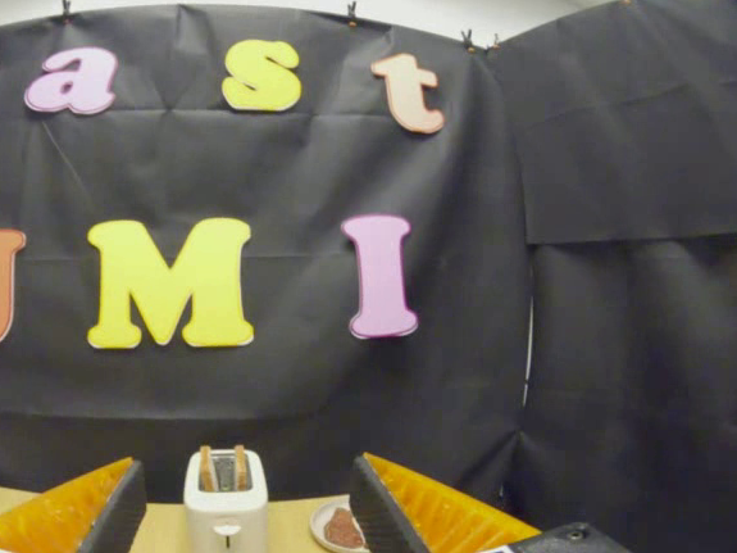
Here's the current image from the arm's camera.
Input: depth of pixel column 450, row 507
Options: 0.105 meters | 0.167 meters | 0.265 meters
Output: 0.105 meters
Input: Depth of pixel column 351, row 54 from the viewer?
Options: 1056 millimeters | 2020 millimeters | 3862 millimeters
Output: 1056 millimeters
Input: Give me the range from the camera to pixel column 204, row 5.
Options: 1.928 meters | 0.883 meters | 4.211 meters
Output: 0.883 meters
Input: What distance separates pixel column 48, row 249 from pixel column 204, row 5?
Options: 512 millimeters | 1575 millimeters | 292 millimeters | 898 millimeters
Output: 898 millimeters
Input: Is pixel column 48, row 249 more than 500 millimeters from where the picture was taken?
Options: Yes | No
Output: Yes
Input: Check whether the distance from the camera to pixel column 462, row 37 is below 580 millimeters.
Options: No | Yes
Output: No
